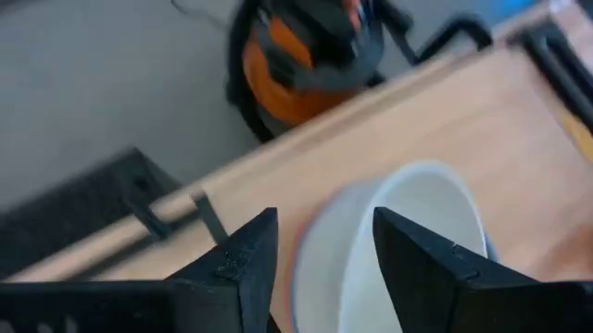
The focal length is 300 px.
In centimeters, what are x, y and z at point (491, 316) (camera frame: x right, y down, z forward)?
(3.3, 2.5, 5.1)

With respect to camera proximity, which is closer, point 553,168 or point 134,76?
point 553,168

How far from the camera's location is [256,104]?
118.3 cm

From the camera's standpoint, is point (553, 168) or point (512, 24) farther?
point (512, 24)

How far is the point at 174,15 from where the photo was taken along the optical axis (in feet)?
4.587

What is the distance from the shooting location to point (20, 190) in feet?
3.679

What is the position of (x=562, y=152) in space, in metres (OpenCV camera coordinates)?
(0.309, -0.020, 0.347)

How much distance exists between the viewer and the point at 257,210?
0.273m

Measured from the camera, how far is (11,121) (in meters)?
1.168

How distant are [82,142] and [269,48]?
86.5 centimetres

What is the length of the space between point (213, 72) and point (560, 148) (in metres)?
1.295

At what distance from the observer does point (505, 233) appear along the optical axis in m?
0.309

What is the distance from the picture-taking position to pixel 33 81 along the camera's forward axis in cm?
121.8

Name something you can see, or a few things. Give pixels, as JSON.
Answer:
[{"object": "white bowl", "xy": [417, 198]}]

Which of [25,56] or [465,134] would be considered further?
[25,56]

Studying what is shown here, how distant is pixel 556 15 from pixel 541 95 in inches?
16.17

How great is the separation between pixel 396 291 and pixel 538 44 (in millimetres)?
694

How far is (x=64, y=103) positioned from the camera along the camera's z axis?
1219 millimetres
